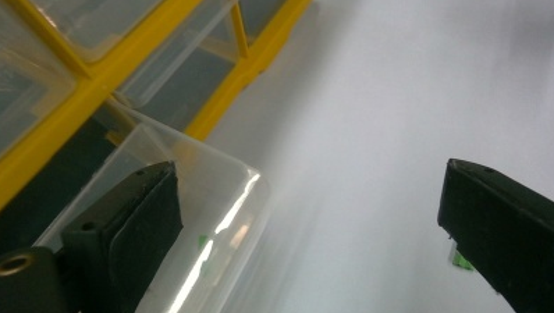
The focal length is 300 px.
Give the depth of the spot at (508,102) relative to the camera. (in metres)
Roughly 0.27 metres.
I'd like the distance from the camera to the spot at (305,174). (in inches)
Roughly 10 inches.
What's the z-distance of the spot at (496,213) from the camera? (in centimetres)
Roughly 7 centimetres.
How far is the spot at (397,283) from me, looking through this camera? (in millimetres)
Roughly 206 millimetres.
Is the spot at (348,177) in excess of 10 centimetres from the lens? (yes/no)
Yes.
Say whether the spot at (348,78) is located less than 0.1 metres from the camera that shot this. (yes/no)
No.
